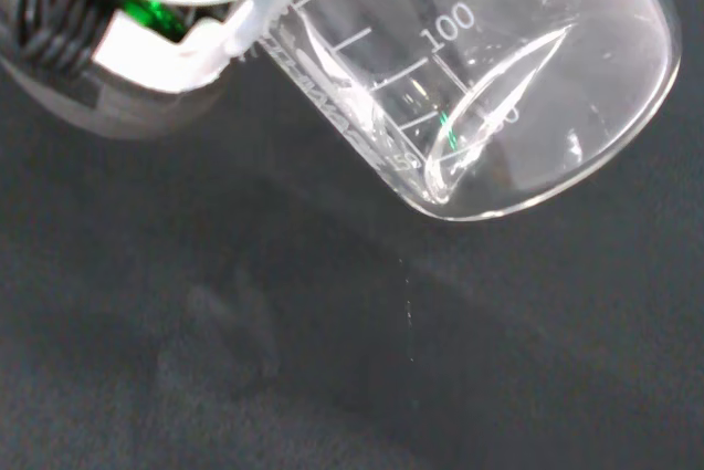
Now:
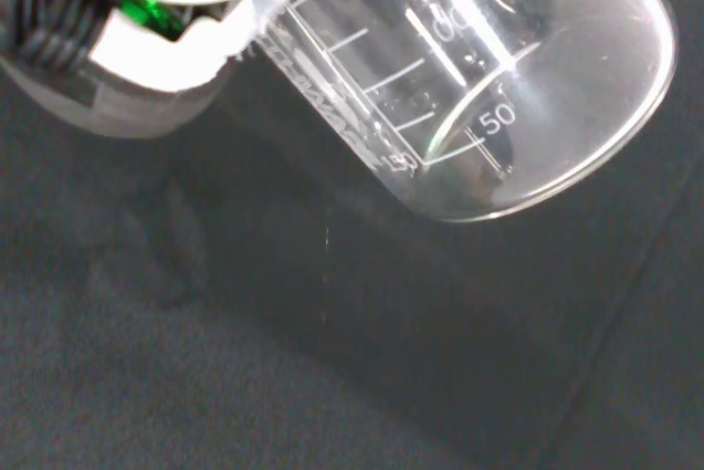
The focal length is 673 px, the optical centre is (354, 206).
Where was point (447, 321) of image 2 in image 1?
[567, 402]
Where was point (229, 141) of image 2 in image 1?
[290, 217]
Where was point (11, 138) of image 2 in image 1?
[80, 235]
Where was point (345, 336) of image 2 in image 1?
[442, 425]
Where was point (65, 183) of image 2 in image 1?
[131, 273]
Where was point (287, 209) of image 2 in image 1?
[359, 283]
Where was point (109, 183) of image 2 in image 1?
[174, 270]
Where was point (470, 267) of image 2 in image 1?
[585, 335]
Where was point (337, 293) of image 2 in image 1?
[426, 374]
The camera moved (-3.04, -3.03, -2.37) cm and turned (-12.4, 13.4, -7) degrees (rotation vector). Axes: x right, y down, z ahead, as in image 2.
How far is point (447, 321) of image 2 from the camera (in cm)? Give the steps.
Match in image 1: (567, 402)
Lens distortion: small
Without the rotation = (567, 402) rotated by (12.4, -13.4, 7) degrees = (383, 259)
Disparity in x = 383 − 447 = -64 px
Pixels from centre = 383 − 354 = 29 px
Depth = (focal length × move right − pixels from centre × move ahead) ÷ disparity = (673 × (-3.04) − 29 × (-2.37)) ÷ (-64) = (-2045.92 − (-68.73)) ÷ (-64) = -1977.19 ÷ (-64) = 30.9 cm
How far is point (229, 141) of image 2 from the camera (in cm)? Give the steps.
Match in image 1: (290, 217)
Lens distortion: small
Without the rotation = (290, 217) rotated by (12.4, -13.4, 7) degrees = (129, 47)
Disparity in x = 129 − 229 = -100 px
Pixels from centre = 129 − 354 = -225 px
Depth = (focal length × move right − pixels from centre × move ahead) ÷ disparity = (673 × (-3.04) − (-225) × (-2.37)) ÷ (-100) = (-2045.92 − 533.25) ÷ (-100) = -2579.17 ÷ (-100) = 25.8 cm
